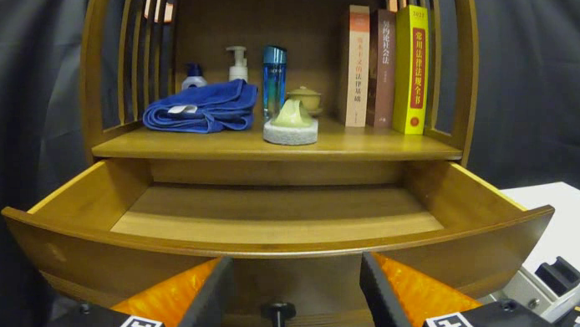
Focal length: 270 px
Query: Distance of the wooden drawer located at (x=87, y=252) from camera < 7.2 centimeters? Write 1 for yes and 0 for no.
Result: 0
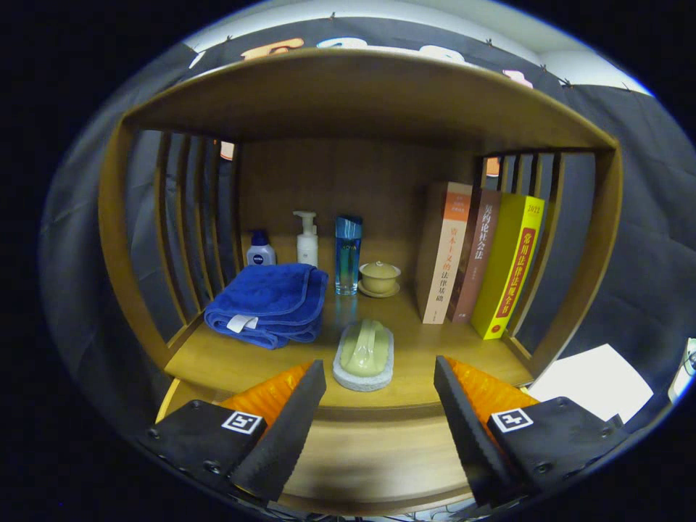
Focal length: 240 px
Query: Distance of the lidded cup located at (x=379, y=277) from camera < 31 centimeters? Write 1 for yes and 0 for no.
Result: 0
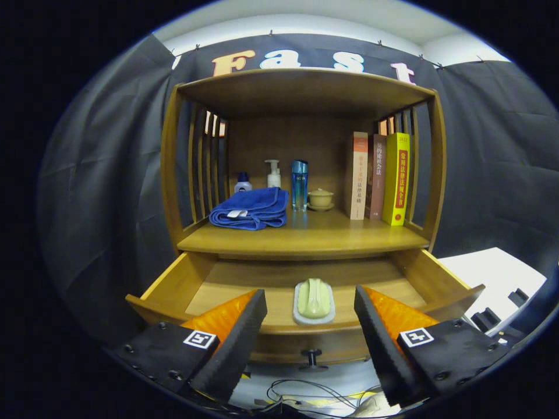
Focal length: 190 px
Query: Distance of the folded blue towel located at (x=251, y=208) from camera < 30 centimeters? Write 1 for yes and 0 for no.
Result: 0
